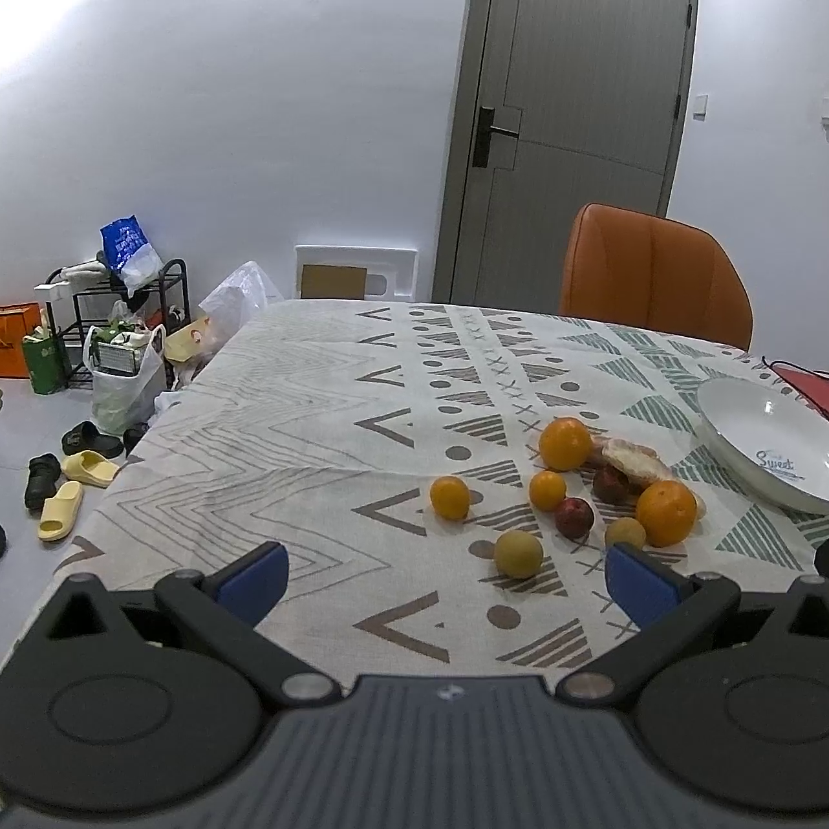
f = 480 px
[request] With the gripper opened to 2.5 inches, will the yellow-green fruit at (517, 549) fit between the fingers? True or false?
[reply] true
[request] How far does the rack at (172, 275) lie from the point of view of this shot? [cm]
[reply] 159
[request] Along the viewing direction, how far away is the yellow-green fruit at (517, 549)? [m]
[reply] 0.25
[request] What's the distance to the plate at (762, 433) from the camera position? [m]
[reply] 0.43
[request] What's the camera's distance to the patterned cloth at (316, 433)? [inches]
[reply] 13
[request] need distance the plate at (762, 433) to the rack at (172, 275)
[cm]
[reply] 193
